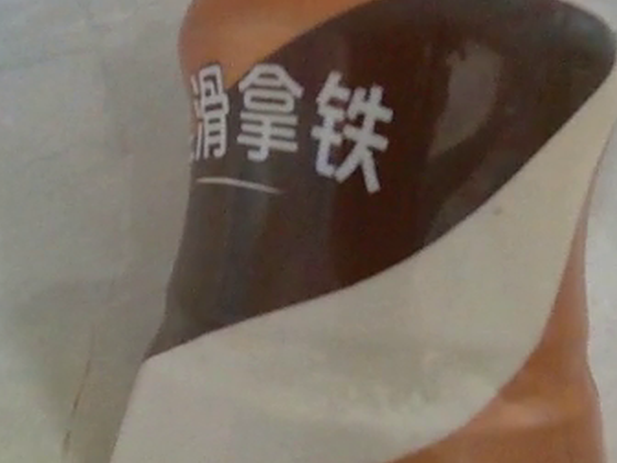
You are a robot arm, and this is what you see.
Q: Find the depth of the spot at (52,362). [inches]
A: Approx. 3.5 in.
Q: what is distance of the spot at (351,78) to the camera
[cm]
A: Approx. 6.1 cm.
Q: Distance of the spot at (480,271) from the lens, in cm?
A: Approx. 6.1 cm.
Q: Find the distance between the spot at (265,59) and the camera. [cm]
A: Approx. 6.2 cm.
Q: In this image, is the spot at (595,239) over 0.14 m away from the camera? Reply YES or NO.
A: NO.
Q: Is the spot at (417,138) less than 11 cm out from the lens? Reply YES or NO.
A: YES.
